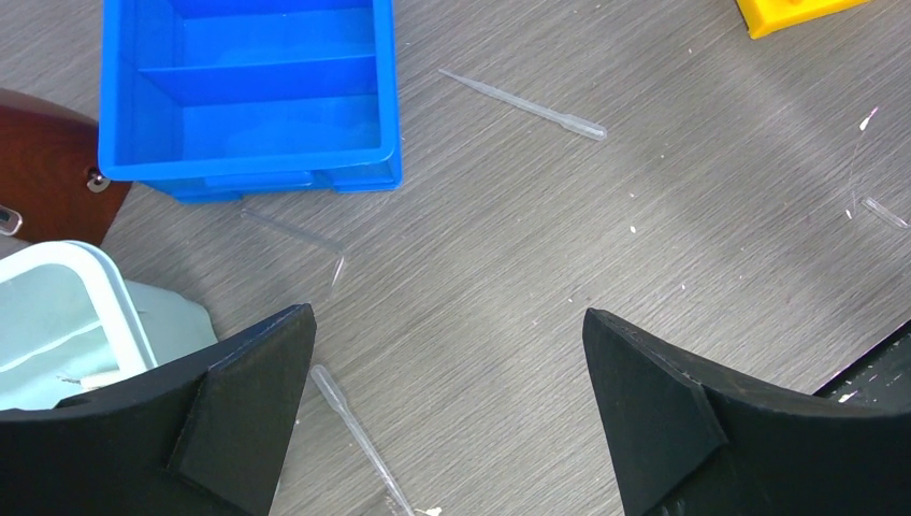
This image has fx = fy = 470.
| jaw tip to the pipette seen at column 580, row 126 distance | 302 millimetres. |
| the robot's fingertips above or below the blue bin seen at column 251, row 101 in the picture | Below. |
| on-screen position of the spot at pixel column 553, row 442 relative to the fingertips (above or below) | Below. |
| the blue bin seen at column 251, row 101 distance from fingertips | 335 millimetres. |
